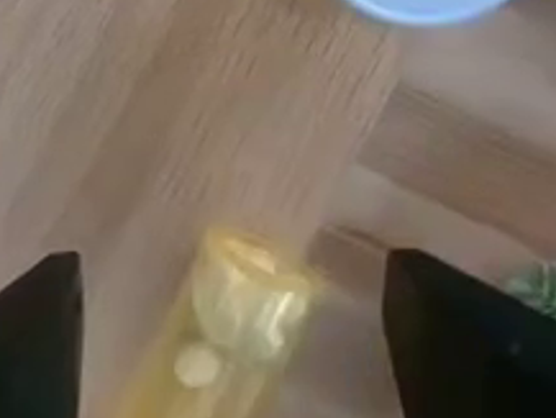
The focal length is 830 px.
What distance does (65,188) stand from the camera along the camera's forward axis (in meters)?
0.156

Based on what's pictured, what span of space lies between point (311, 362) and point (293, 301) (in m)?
0.183

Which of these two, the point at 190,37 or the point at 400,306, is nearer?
the point at 400,306

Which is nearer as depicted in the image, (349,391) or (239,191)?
(239,191)

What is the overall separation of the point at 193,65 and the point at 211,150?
1.6 cm

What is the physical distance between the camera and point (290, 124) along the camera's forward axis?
0.152m

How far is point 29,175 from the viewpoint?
0.154 metres

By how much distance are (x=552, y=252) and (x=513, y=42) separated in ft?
0.268

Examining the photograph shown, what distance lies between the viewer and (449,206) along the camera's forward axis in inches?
12.43

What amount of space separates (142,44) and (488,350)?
9.0 centimetres

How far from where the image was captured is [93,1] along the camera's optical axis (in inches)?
5.75

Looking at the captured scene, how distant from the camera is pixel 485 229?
32.2 cm

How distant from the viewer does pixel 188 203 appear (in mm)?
153

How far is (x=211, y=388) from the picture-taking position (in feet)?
0.504

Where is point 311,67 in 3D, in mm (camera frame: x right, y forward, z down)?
(6, 150, -25)

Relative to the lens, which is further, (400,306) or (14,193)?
(14,193)

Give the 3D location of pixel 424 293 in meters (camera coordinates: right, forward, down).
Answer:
(0.016, 0.096, 0.009)

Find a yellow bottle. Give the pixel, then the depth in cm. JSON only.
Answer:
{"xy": [213, 385], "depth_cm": 15.4}
